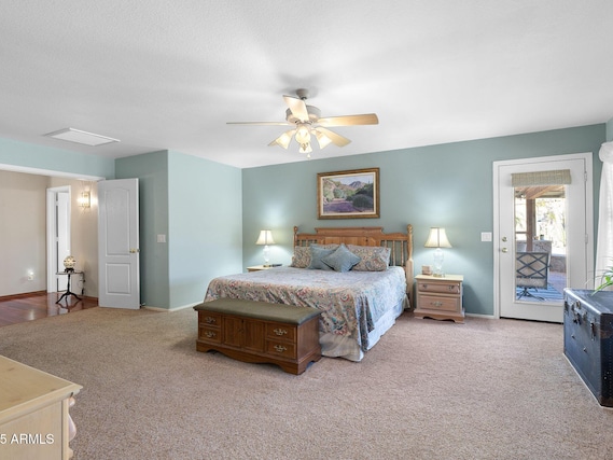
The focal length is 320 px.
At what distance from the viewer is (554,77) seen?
2.62 m

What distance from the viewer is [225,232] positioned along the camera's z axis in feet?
20.3

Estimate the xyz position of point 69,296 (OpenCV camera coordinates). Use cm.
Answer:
(-459, 130, 649)

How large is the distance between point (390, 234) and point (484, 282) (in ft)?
4.88

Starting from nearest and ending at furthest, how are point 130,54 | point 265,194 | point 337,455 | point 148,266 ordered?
point 337,455
point 130,54
point 148,266
point 265,194

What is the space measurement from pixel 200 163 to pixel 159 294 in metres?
2.28

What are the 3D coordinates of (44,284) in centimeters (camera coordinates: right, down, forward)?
(-541, 114, 694)

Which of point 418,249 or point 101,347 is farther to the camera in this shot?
point 418,249

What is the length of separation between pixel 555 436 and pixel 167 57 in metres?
3.59

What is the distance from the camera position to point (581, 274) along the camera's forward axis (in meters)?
3.88

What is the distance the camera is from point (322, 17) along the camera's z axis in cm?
195

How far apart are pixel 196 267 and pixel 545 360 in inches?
194

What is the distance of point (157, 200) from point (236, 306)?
2.86 meters

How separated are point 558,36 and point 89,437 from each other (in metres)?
3.93

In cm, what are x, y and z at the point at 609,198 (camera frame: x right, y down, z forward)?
(325, -33, 331)

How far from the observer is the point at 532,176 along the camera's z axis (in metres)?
4.07

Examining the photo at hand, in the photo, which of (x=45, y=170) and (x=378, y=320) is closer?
(x=378, y=320)

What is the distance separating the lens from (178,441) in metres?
1.95

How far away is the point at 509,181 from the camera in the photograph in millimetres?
4268

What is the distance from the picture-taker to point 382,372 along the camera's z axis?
2778mm

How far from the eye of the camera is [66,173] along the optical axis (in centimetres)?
512

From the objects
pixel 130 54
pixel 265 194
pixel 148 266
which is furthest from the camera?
pixel 265 194

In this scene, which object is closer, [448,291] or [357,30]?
[357,30]
